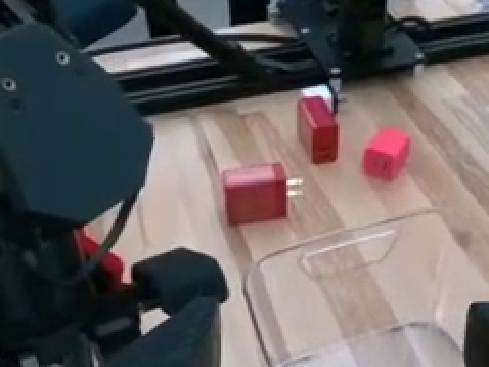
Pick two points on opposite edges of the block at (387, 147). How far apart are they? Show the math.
True span ≈ 5.1 cm
Endpoints: (378, 176), (394, 128)
Span in pixels = √((394 - 378)² + (176 - 128)²) = 51 px
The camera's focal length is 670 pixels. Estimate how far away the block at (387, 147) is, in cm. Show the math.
Distance = focal length · true span / span in pixels = 670 · 5.1 / 51 = 67.0 cm
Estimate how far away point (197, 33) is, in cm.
70.9
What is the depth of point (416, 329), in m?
0.518
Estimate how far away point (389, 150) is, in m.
0.644
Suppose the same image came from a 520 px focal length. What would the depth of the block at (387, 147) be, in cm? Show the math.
Distance = focal length · true span / span in pixels = 520 · 5.1 / 51 = 52.0 cm
